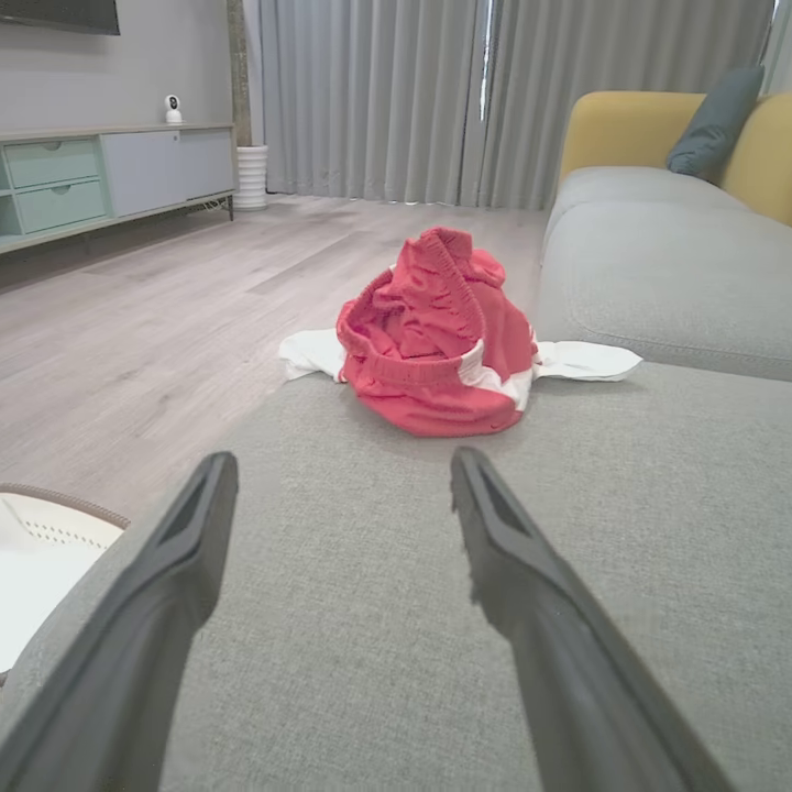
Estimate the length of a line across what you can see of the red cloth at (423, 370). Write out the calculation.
Actual span ≈ 12.7 cm
Edge pixels: (380, 414), (502, 290)
Span in pixels = √((502 - 380)² + (414 - 290)²) = 174 px
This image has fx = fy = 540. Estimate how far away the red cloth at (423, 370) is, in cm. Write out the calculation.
Distance from the camera = focal length · actual span / span in pixels = 540 · 12.7 / 174 = 39.4 cm
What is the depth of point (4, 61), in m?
2.002
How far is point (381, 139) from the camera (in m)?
3.686
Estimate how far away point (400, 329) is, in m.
0.415
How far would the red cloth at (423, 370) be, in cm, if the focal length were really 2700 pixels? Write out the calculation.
Distance from the camera = focal length · actual span / span in pixels = 2700 · 12.7 / 174 = 197.1 cm
